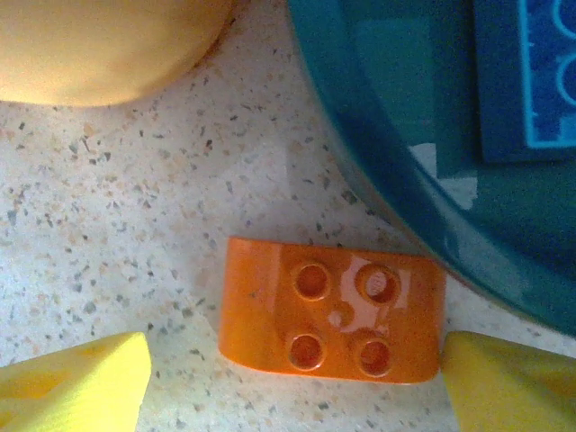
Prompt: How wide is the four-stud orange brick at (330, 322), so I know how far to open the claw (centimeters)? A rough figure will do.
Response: About 3cm.

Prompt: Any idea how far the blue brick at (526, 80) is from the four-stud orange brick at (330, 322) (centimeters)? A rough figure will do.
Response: About 7cm.

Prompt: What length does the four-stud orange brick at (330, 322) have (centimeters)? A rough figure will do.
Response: About 6cm.

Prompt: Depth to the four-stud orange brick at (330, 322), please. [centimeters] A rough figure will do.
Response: About 8cm.

